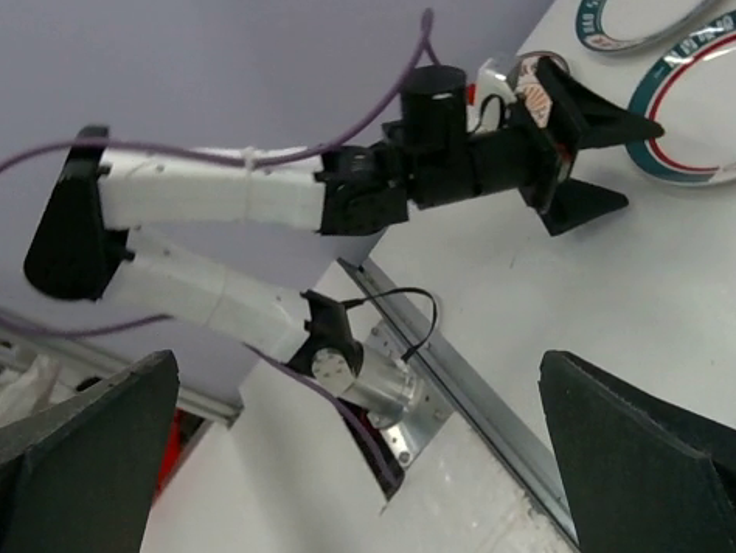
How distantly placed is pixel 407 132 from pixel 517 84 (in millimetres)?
155

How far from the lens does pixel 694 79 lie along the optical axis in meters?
0.60

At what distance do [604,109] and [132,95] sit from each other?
0.56 m

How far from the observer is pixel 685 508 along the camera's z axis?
0.08 meters

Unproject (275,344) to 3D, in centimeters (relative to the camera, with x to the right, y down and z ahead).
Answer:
(-9.0, 6.5, 59.4)

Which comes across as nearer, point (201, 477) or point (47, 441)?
point (47, 441)

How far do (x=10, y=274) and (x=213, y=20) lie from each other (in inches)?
16.78

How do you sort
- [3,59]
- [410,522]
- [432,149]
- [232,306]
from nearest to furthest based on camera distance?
1. [432,149]
2. [232,306]
3. [410,522]
4. [3,59]

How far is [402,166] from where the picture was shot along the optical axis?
49.9cm

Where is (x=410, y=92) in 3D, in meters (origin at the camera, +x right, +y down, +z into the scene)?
(0.033, -0.142, 0.467)

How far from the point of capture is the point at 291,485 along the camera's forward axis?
2.617ft

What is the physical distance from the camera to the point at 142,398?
12.5cm

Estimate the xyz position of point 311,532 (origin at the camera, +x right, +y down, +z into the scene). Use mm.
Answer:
(-67, 303, 727)

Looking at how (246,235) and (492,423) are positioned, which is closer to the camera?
(492,423)

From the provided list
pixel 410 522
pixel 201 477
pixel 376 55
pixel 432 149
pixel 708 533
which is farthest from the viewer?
pixel 201 477

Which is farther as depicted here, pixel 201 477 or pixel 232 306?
pixel 201 477

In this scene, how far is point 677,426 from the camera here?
0.304 ft

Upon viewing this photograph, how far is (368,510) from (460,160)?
397 mm

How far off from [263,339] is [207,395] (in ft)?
1.43

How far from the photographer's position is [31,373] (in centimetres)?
113.3

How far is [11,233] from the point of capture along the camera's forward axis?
0.78 metres

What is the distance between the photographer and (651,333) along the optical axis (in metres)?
0.52

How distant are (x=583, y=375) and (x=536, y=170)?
431 millimetres
